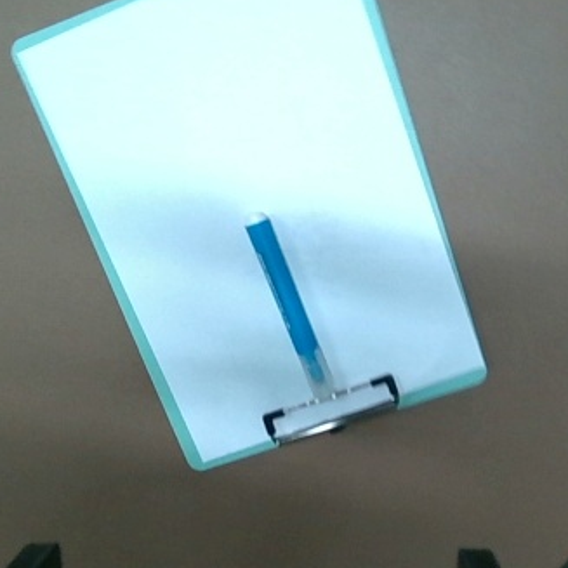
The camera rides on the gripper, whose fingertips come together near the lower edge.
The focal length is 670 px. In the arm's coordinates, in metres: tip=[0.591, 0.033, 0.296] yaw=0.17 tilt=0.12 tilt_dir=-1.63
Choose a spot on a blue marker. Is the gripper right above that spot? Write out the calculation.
Blue marker: at (261, 231)
Spot straight below the gripper: (300, 312)
Error right in the image ≈ -0.024 m
Error up in the image ≈ 0.053 m
Image right, in the arm's axes = (cos(yaw), sin(yaw)) = (cos(0.17), sin(0.17)) = (0.986, 0.169)
Image up, in the arm's axes = (-sin(yaw), cos(yaw)) = (-0.169, 0.986)
Move = error right × image right + error up × image up = -0.024 × (0.986, 0.169) + 0.053 × (-0.169, 0.986) = (-0.033, 0.048) m
Goal = tip + move = (0.591, 0.033) + (-0.033, 0.048) = (0.558, 0.081) m
Length of the move = √((-0.033)² + 0.048²) = 0.058 m
Lined up (within 0.02 m)? 0.058 ≥ 0.02, so no
